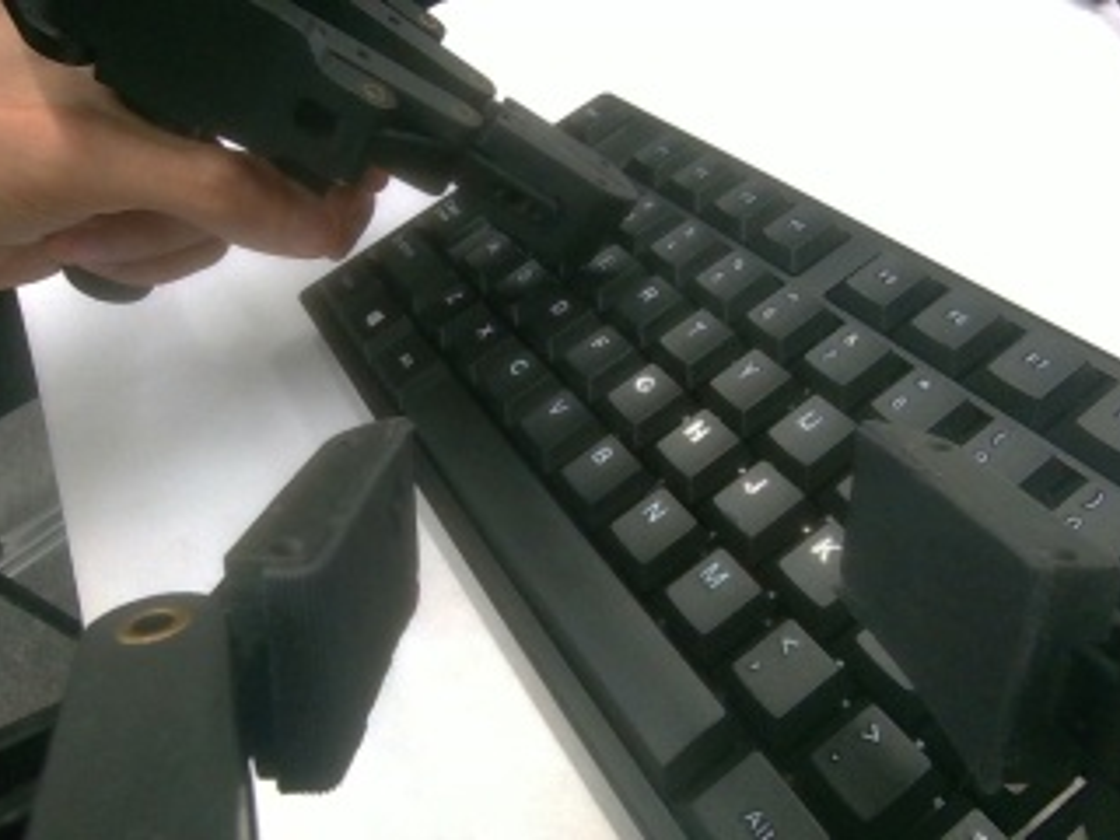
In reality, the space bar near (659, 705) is 17 millimetres wide.
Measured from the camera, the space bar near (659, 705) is 133 millimetres away.
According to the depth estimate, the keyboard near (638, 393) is 175 millimetres from the camera.
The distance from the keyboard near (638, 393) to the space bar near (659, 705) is 70 millimetres.
